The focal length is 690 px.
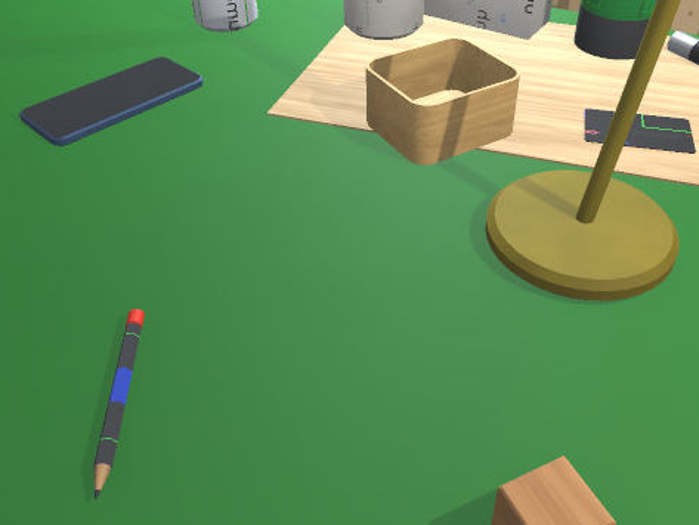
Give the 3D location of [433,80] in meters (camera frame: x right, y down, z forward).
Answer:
(0.075, -0.162, 0.601)

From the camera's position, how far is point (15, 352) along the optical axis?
0.41 m

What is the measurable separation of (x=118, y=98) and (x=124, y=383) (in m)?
0.33

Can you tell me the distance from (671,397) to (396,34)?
18.29 inches

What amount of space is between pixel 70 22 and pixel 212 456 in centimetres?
59.6

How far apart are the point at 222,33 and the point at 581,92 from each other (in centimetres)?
37.8

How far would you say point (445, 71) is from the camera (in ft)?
1.97

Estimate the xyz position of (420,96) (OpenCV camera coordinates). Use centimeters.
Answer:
(6.3, -14.8, 60.4)

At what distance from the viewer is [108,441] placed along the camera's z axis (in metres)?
0.35

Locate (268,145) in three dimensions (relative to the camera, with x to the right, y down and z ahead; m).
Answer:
(-0.066, -0.096, 0.564)

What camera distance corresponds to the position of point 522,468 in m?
0.34

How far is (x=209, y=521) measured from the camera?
1.075 feet

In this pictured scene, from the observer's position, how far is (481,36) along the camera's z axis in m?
0.70

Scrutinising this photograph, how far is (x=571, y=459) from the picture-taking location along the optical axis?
0.34 meters

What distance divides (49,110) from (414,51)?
319 millimetres

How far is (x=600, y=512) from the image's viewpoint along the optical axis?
286mm

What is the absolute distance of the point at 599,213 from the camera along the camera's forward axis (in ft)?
1.50
